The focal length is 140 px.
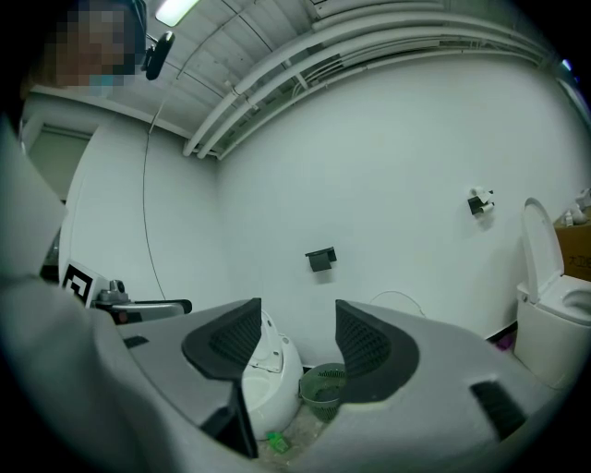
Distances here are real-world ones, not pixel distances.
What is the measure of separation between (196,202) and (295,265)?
4.185 ft

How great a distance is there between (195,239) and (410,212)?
1.800m

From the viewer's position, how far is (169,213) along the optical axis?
3.417ft

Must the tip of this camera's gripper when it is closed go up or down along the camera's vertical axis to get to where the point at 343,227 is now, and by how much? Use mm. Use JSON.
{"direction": "up", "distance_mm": 79}

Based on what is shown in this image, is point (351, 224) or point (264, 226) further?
point (264, 226)

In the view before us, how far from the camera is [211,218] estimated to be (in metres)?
1.444

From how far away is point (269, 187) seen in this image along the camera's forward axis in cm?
122.7

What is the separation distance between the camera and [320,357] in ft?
3.016

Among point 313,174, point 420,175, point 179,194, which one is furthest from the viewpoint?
point 179,194

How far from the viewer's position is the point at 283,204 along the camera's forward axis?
1.146m

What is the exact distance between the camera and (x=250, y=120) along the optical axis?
147.8cm

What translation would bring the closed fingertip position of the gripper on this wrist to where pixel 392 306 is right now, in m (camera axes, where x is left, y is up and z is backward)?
(-0.441, -0.287, -0.408)

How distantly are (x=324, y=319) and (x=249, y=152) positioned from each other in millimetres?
1770

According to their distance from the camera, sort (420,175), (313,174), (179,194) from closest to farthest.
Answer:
(420,175)
(313,174)
(179,194)

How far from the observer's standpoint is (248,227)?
1.322 meters

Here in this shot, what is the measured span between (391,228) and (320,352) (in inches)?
43.22

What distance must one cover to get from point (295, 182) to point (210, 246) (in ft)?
3.567

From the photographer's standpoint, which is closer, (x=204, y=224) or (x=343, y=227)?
(x=343, y=227)

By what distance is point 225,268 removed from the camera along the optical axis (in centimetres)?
140.1

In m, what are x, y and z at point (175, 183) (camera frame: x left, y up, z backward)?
(1.288, 0.511, -1.151)

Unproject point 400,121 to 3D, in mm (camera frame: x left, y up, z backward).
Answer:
(-757, 812, -720)

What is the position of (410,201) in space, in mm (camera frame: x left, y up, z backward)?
(-703, 185, -717)

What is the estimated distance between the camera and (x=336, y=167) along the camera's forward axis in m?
0.947

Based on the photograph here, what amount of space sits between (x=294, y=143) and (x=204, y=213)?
1192 millimetres

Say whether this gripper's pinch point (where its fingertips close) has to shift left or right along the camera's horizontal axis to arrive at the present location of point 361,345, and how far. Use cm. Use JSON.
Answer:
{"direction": "right", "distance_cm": 4.7}

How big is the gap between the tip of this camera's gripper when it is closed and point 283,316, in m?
1.213
